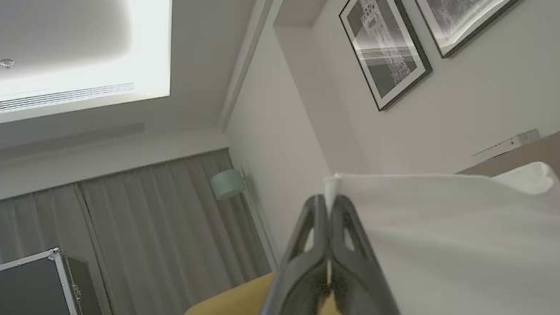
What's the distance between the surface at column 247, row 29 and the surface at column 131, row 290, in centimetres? 245.1
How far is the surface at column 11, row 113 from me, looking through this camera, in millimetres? 2683
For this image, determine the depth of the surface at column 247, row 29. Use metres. 2.563
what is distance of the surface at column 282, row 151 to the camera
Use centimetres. 257.8
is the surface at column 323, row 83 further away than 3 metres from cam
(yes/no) no
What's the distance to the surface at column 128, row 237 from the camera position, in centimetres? 338.5
